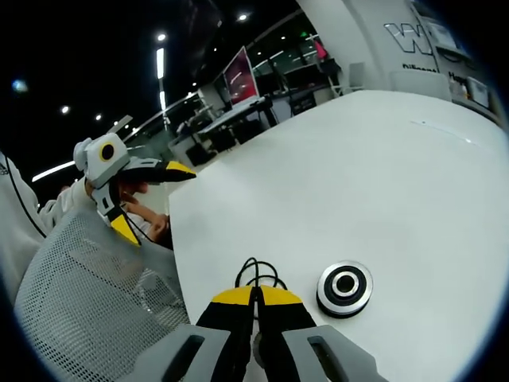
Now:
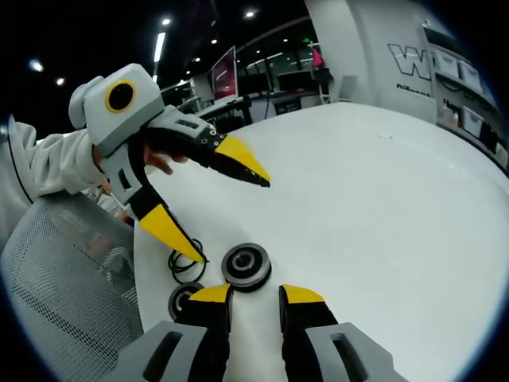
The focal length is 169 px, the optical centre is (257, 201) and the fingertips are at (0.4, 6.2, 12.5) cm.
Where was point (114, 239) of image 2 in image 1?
[144, 263]
